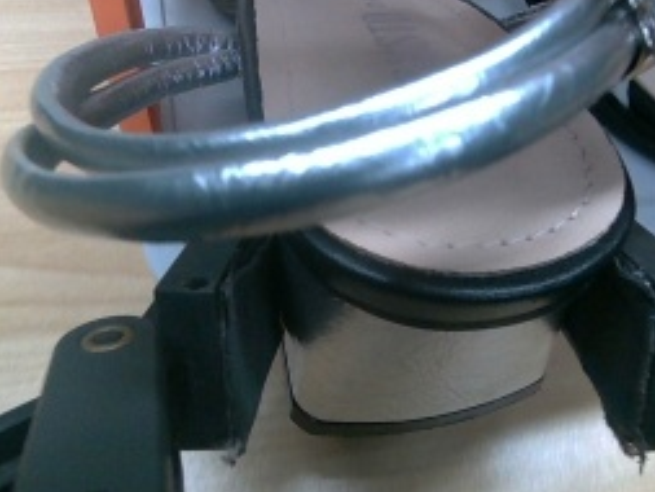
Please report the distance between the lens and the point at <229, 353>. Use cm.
The depth is 7.7 centimeters.
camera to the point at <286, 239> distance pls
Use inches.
Approximately 3.3 inches.
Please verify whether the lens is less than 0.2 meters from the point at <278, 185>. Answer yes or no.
yes
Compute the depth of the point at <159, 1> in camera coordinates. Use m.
It's roughly 0.180 meters from the lens.
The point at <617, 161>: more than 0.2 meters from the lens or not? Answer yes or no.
no
